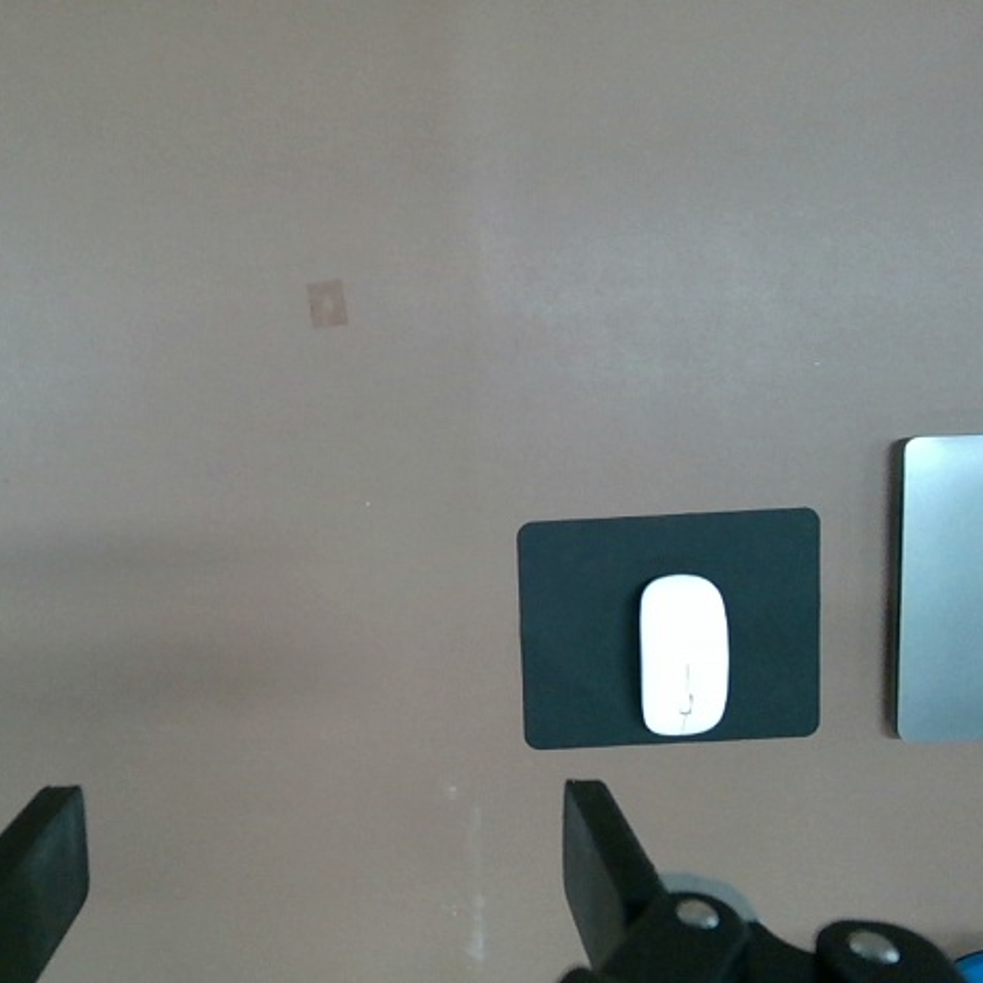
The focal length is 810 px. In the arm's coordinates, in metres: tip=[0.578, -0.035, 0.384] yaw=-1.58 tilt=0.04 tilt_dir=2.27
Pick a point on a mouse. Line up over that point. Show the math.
Mouse: pixel (686, 623)
Where the gripper would land: (380, 519)
Offset right in the image: about 0.205 m
Offset up in the image: about -0.073 m
Image right, in the arm's axes = (cos(yaw), sin(yaw)) = (cos(-1.58), sin(-1.58)) = (-0.009, -1.000)
Image up, in the arm's axes = (-sin(yaw), cos(yaw)) = (1.000, -0.009)
Move = offset right * image right + offset up * image up = 0.205 * (-0.009, -1.000) + (-0.073) * (1.000, -0.009) = (-0.075, -0.204) m
Goal = tip + move = (0.578, -0.035) + (-0.075, -0.204) = (0.503, -0.239) m
Length of the move = sqrt((-0.075)^2 + (-0.204)^2) = 0.217 m
Lined up before the move (within 0.02 m)? 0.217 >= 0.02, so no
